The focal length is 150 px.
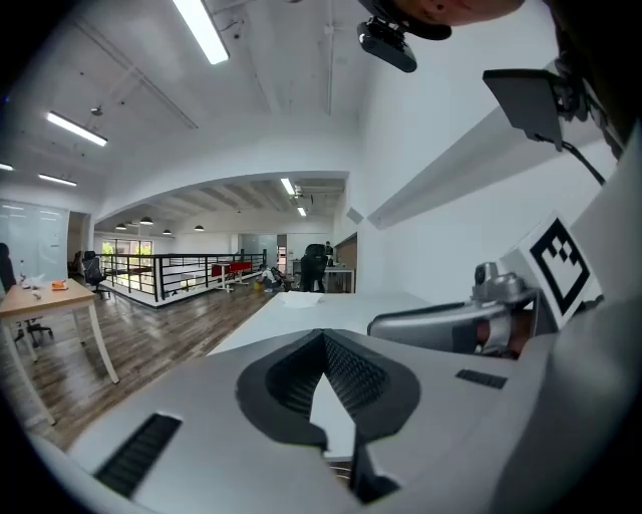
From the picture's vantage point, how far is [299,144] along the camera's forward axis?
1817 millimetres

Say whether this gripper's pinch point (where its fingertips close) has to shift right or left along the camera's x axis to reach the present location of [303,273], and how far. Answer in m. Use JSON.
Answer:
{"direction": "left", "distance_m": 0.266}

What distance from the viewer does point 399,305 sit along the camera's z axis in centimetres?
84.3

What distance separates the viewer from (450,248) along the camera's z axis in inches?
26.61

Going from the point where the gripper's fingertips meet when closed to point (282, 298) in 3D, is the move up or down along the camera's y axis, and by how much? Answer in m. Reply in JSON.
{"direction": "down", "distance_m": 0.215}

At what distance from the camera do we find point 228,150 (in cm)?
183.7

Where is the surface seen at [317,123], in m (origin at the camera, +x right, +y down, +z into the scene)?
(-0.055, -1.938, 1.797)

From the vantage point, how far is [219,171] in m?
1.85

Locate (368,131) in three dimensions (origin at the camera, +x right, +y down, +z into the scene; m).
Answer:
(0.557, -1.479, 1.440)

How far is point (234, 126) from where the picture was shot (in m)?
1.81

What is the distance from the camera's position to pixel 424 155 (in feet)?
2.00

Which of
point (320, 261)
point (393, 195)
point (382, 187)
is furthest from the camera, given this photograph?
point (320, 261)

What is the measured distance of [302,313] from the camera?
744 mm

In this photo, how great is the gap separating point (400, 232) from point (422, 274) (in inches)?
18.42

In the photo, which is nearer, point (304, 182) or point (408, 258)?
point (408, 258)

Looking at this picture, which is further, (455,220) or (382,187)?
(382,187)

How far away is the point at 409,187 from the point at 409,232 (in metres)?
0.38

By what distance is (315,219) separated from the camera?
5347mm

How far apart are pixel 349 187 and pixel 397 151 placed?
1065 mm

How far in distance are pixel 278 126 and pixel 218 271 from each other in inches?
142.99

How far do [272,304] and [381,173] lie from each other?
1.39 meters

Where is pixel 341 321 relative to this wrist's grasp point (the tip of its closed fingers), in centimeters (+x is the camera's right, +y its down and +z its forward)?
(8.4, 24.3, 54.5)

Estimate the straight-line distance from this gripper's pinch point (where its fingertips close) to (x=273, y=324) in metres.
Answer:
0.59

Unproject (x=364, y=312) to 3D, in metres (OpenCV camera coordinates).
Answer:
(0.231, 0.299, 0.764)

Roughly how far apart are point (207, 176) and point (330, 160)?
1884 mm

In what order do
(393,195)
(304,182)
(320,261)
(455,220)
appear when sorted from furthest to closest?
(304,182) → (320,261) → (393,195) → (455,220)
